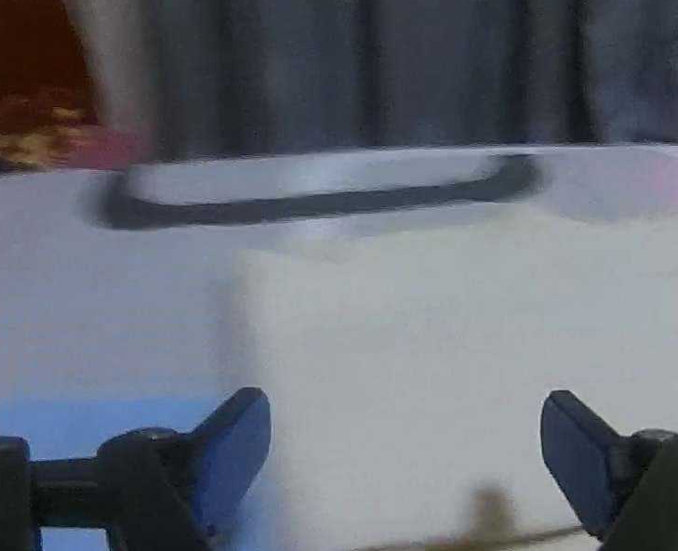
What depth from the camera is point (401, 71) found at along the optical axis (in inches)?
46.76

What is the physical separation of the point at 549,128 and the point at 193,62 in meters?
0.67

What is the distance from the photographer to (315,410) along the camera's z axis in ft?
0.76

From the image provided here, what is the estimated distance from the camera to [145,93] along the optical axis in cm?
123.3

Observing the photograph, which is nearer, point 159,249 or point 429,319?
point 429,319

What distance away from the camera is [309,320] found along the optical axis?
27.0 centimetres

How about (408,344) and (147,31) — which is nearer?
(408,344)

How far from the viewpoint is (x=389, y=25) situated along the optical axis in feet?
3.73

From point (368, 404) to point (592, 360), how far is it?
0.08m

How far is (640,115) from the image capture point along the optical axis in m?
1.19

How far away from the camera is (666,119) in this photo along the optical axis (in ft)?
3.80

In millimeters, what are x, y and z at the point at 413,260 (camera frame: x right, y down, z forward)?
(32, -6, 298)

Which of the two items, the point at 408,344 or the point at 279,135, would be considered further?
the point at 279,135

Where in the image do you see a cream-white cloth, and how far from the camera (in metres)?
[612, 345], 0.246 metres

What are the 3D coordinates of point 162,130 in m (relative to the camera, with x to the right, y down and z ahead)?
(-0.335, -0.269, 1.265)

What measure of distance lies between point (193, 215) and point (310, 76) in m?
0.88

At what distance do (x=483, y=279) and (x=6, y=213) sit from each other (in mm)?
252

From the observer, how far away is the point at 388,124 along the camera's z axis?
1.23 meters
